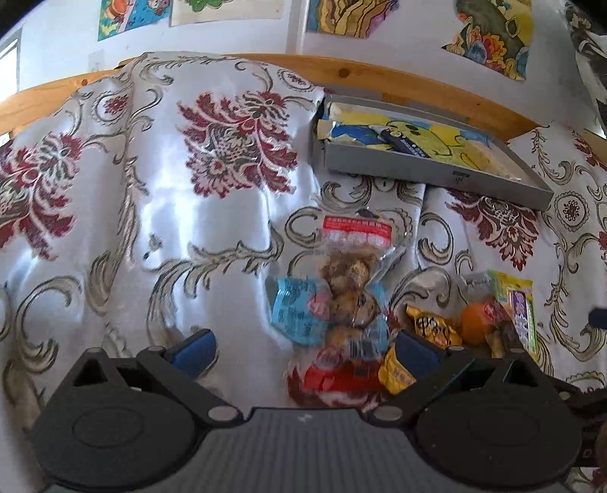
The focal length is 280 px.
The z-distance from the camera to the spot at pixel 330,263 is 8.4 in.
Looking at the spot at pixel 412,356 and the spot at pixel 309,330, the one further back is the spot at pixel 309,330.
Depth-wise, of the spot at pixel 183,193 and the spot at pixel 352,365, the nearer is the spot at pixel 352,365.
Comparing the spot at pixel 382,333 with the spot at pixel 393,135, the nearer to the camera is the spot at pixel 382,333.
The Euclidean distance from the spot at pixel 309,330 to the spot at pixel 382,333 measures 2.2 in.
